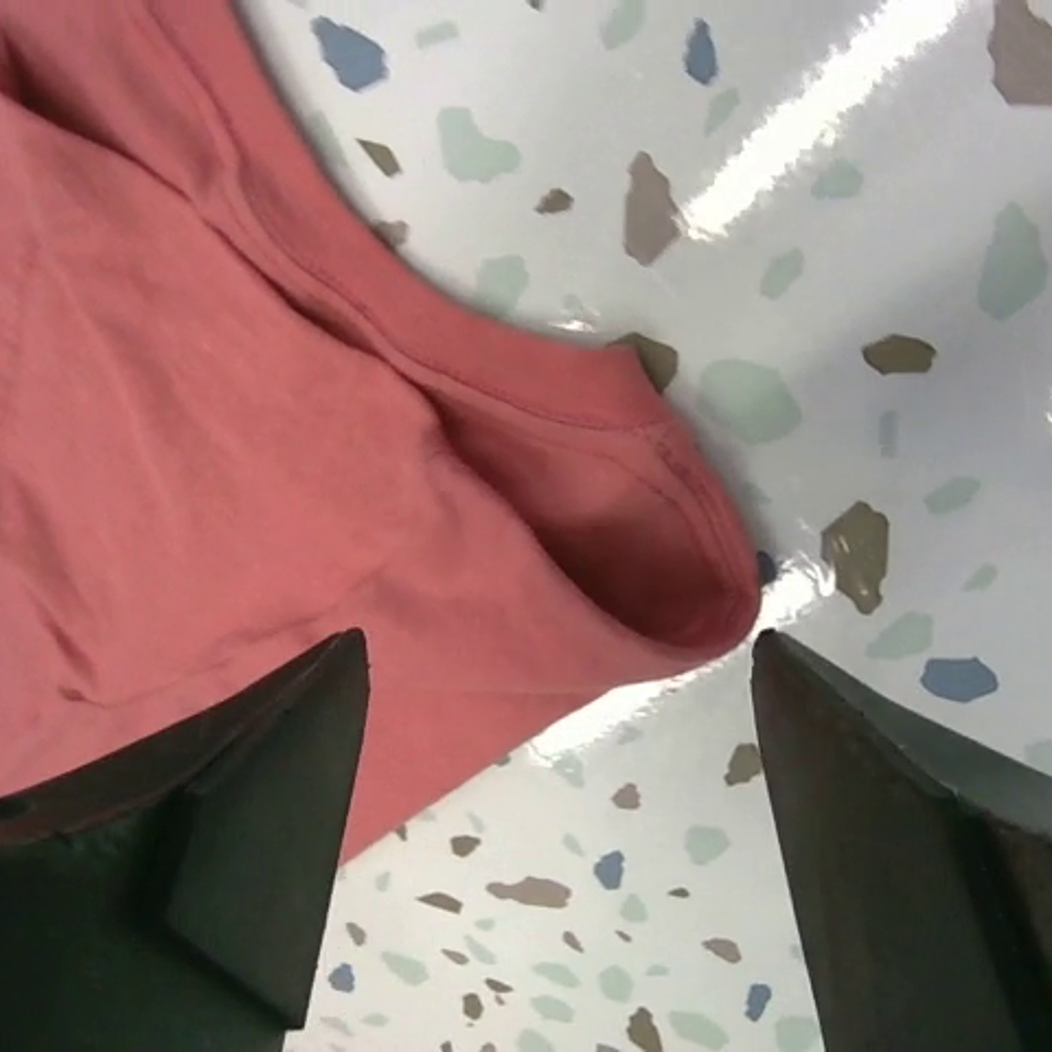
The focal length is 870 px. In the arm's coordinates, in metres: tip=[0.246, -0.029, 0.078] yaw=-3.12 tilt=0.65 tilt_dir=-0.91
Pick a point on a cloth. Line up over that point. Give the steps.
Cloth: pixel (176, 437)
Spot straight below the gripper: (677, 522)
Offset right in the image ≈ -0.164 m
Offset up in the image ≈ 0.004 m
Image right, in the arm's axes = (cos(yaw), sin(yaw)) = (cos(-3.12), sin(-3.12)) = (-1.000, -0.022)
Image up, in the arm's axes = (-sin(yaw), cos(yaw)) = (0.022, -1.000)
Move = offset right × image right + offset up × image up = -0.164 × (-1.000, -0.022) + 0.004 × (0.022, -1.000) = (0.164, 0.000) m
New position = tip + move = (0.246, -0.029) + (0.164, 0.000) = (0.410, -0.029) m
Length of the move = √(0.164² + 0.000²) = 0.164 m
Lined up already (within 0.02 m)? 0.164 ≥ 0.02, so no
